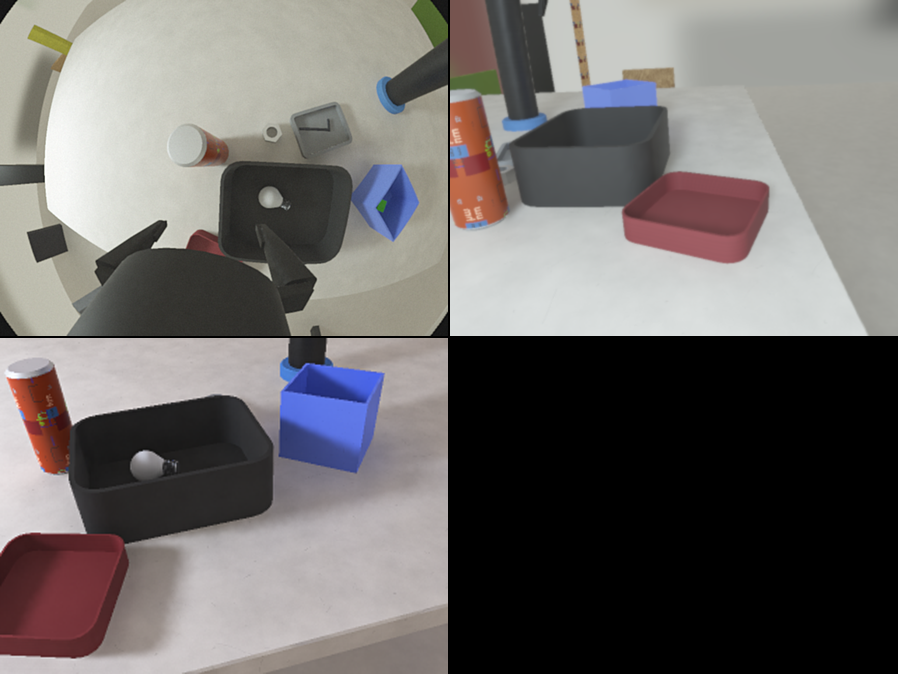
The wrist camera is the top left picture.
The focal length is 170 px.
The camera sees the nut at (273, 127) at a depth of 28.0 cm.
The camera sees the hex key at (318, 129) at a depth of 26.5 cm.
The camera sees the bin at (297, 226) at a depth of 28.1 cm.
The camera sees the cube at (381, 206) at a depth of 21.5 cm.
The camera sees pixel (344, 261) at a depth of 25.6 cm.
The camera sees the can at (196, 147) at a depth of 18.4 cm.
